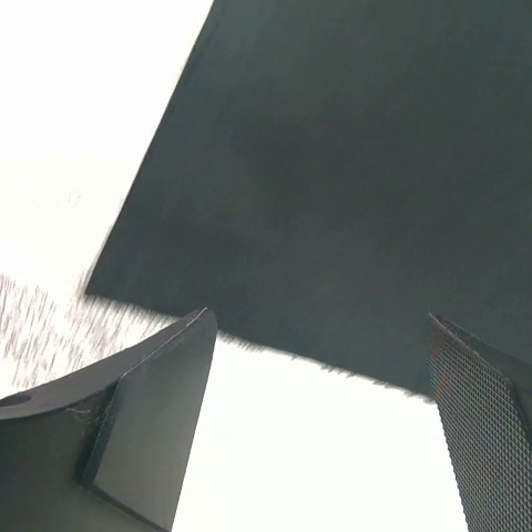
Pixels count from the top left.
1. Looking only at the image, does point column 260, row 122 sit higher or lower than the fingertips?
higher
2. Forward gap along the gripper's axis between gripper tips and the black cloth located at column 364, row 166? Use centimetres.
11.8 cm
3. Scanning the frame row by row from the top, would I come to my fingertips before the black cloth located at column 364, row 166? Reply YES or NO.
NO
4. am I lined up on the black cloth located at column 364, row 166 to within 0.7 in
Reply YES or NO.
NO
